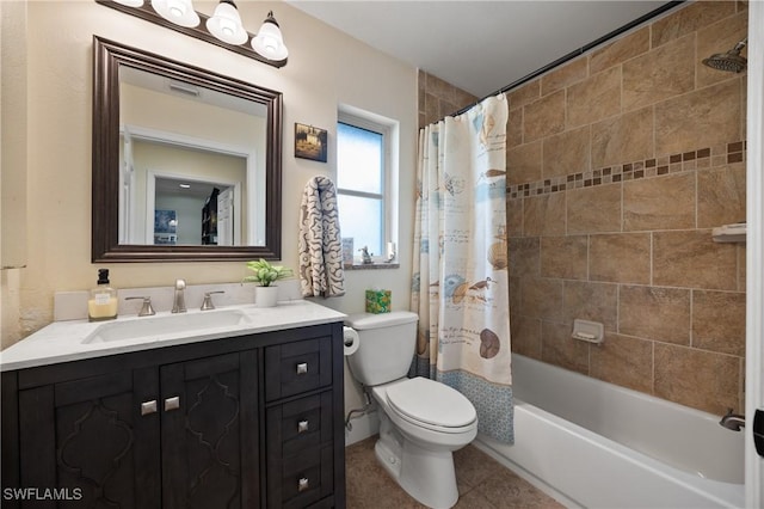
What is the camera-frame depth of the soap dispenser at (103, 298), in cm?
111.4
